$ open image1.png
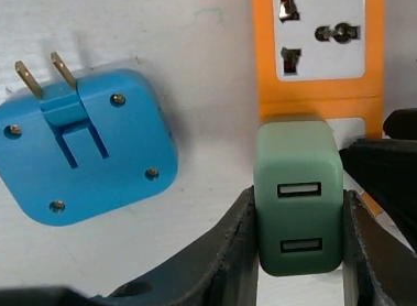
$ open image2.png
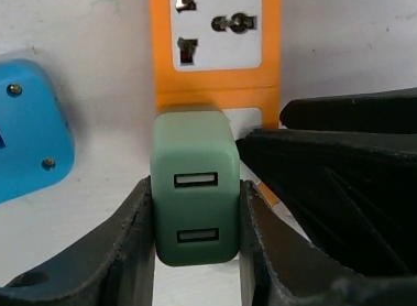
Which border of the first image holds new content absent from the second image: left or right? Left.
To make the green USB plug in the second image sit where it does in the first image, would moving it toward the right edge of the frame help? Yes.
